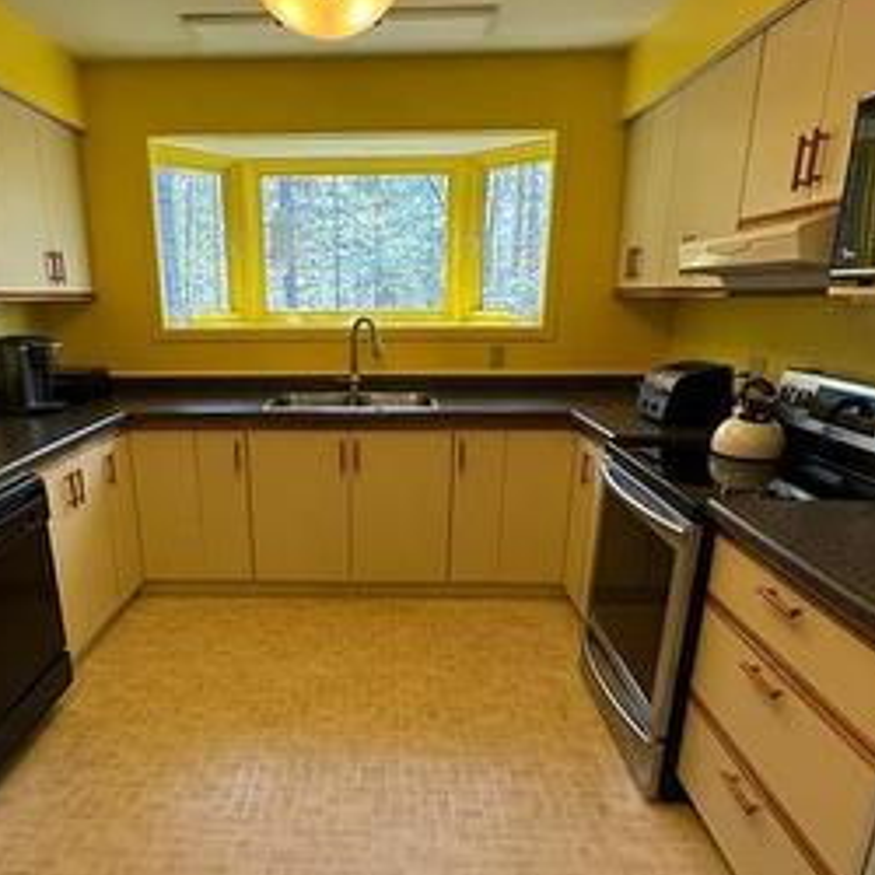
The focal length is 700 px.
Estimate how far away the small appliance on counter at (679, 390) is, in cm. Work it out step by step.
Opposite edges: (636, 394), (733, 394)
True span ≈ 35.3 cm
Span in the image = 733 - 636 = 97 px
Depth = focal length · true span / span in the image = 700 · 35.3 / 97 = 254.7 cm
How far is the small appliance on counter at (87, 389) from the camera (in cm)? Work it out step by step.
Opposite edges: (54, 387), (113, 387)
True span ≈ 27.8 cm
Span in the image = 113 - 54 = 59 px
Depth = focal length · true span / span in the image = 700 · 27.8 / 59 = 329.8 cm
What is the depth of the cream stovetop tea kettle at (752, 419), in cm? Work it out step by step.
Opposite edges: (752, 375), (751, 464)
True span ≈ 26.0 cm
Span in the image = √((752 - 751)² + (464 - 375)²) = 89 px
Depth = focal length · true span / span in the image = 700 · 26.0 / 89 = 204.5 cm
